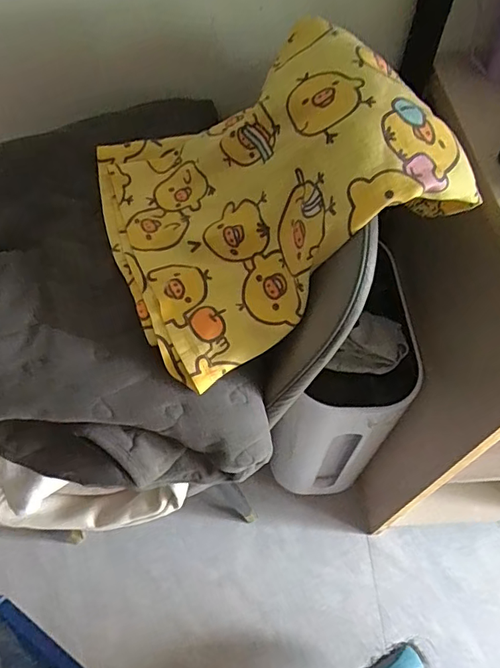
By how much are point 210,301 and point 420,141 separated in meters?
0.21

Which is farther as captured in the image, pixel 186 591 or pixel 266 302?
pixel 186 591

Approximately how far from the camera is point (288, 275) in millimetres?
415

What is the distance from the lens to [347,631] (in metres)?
0.92

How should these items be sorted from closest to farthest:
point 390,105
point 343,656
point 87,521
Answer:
point 390,105 < point 87,521 < point 343,656

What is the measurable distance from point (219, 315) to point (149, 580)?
764 millimetres

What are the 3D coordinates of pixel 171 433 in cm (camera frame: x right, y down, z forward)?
(-6.7, 8.4, 41.2)

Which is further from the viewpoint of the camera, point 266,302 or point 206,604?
point 206,604

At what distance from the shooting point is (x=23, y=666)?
2.905 feet

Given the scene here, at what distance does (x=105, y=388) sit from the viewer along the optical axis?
16.19 inches

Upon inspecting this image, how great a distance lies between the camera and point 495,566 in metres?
0.97

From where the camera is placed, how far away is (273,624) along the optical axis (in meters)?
0.94

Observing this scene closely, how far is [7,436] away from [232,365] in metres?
0.24

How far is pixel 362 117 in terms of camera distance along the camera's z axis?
36.3 centimetres

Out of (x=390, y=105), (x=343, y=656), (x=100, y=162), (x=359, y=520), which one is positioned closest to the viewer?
(x=390, y=105)

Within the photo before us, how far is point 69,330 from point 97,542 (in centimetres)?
71.3

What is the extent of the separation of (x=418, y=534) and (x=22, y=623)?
31.50 inches

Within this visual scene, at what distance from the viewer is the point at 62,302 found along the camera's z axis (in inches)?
17.94

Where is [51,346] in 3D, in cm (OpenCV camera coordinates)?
(-17.7, 1.2, 43.1)

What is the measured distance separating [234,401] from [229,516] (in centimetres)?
68.5

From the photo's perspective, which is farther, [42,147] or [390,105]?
[42,147]

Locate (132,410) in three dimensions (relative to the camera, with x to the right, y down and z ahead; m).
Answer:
(-0.099, 0.064, 0.408)

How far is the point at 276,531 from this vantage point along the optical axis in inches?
39.80
